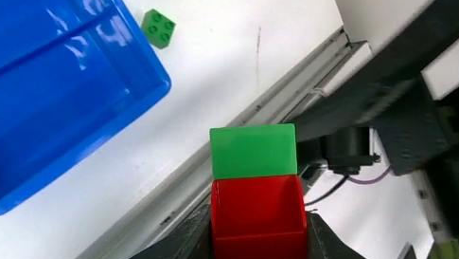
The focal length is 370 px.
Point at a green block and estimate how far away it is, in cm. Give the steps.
Location: (260, 151)
Opposite edges: (211, 154), (296, 149)
Apparent span = sqrt((296 - 211)^2 + (154 - 149)^2) = 85 px
Physical span: about 3.1 cm
Distance = focal length * physical span / apparent span = 370 * 3.1 / 85 = 13.5 cm
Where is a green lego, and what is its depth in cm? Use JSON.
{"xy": [157, 26], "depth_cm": 43.4}
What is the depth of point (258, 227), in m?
0.127
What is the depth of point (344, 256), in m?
0.094
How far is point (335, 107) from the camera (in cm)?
18.9
